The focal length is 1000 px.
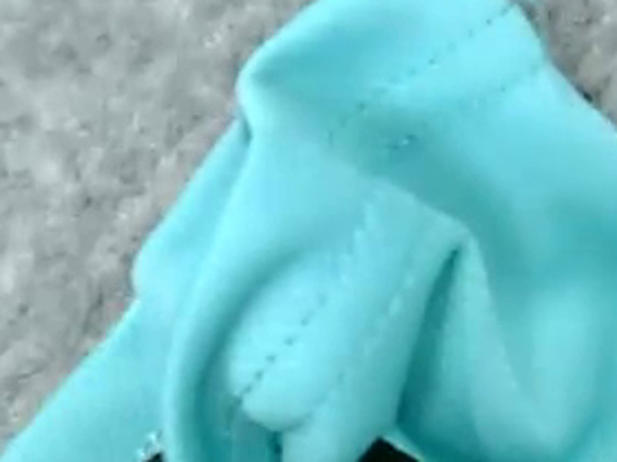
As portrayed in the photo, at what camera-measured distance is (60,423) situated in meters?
0.122

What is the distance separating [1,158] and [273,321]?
0.126 ft

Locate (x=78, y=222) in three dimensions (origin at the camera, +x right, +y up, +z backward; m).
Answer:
(-0.028, 0.001, -0.124)

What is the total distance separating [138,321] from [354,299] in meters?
0.027

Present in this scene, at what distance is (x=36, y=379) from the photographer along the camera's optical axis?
0.127 m

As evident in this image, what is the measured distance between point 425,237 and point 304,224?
0.047 feet

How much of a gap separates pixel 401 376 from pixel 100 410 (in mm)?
36

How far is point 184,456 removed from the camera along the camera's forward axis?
0.364ft

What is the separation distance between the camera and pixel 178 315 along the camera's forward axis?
118 mm

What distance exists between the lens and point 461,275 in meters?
0.119

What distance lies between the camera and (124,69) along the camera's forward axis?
0.397 feet

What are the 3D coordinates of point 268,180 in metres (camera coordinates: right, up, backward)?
(-0.005, 0.006, -0.114)

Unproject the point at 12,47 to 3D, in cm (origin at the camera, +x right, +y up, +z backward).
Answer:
(-3.5, 2.1, -12.0)

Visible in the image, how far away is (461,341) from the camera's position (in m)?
0.120

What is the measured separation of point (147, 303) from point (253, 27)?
0.035 meters

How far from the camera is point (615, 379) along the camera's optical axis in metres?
0.122

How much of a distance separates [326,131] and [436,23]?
1.7 centimetres

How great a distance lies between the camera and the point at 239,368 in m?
0.116
